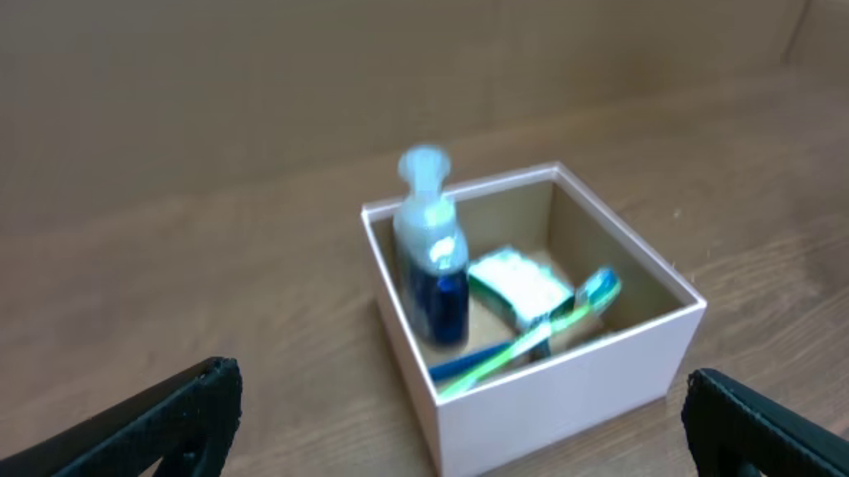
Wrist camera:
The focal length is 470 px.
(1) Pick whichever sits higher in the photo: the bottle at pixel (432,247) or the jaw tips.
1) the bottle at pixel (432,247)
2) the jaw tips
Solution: 1)
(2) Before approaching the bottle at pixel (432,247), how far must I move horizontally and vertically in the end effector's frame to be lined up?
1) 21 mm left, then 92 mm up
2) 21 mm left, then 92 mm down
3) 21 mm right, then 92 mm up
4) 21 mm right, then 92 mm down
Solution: 2)
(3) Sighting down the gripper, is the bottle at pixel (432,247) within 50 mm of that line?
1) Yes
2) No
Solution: 2)
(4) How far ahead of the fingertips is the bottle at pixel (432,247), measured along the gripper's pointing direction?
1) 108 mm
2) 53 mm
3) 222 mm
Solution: 3)
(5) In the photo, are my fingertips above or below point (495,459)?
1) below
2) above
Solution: 2)
